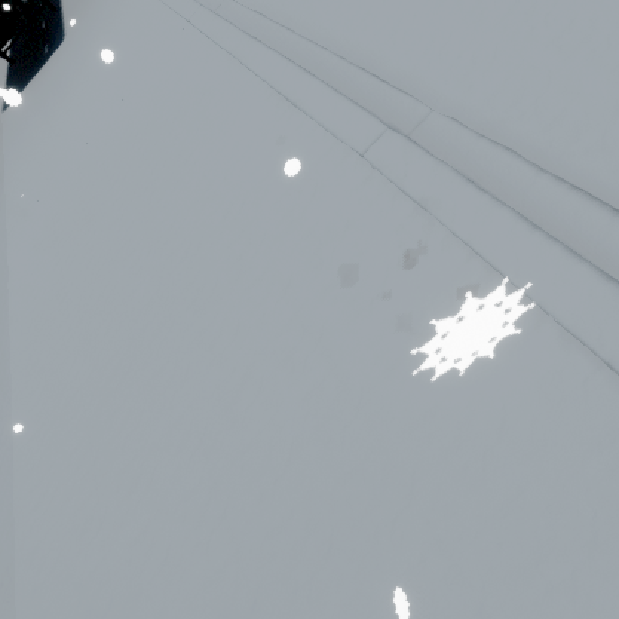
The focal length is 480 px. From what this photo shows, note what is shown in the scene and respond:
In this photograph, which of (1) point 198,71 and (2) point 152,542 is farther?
(1) point 198,71

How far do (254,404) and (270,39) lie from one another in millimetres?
5097

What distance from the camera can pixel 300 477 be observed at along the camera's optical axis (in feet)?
10.6

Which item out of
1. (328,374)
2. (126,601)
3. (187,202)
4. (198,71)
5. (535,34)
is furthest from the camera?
(198,71)

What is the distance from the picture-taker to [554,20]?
12.7 ft

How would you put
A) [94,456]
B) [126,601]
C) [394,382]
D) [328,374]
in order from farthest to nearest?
[94,456] > [126,601] > [328,374] > [394,382]

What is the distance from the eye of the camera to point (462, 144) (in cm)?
380

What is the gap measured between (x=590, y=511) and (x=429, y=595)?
915 mm

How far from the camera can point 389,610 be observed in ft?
8.54

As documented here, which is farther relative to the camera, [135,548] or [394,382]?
[135,548]

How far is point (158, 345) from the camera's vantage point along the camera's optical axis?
4.69m

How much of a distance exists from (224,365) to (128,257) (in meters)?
2.52

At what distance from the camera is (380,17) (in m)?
5.23

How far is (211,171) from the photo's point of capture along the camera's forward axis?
5439 mm

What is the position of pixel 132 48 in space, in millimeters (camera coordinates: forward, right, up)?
(8848, -3355, 4954)

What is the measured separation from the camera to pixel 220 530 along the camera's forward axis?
3.41 meters

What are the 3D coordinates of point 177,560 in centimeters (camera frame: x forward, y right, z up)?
(352, -98, -184)

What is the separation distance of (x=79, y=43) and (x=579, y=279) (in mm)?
12753

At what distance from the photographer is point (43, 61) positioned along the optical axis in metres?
12.7

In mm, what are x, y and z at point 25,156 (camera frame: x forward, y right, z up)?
(9969, -6053, 3264)

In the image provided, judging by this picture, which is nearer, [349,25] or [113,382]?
[113,382]

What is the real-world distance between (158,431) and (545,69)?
173 inches

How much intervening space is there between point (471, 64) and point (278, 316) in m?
2.82
